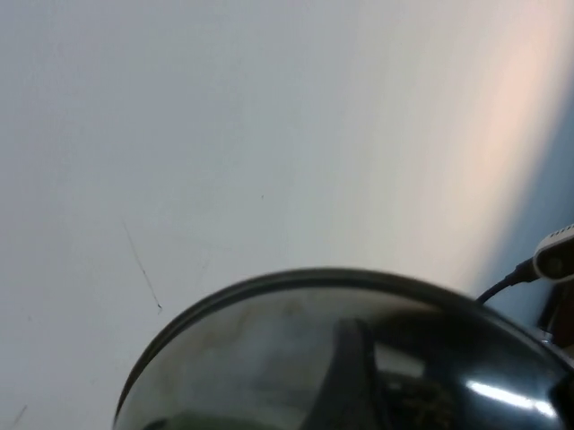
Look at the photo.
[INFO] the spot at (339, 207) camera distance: 0.599 meters
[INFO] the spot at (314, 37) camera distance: 0.480 meters
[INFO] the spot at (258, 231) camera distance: 0.529 meters
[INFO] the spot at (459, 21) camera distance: 0.618 meters
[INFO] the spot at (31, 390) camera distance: 0.429 meters
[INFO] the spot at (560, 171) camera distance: 0.986 meters
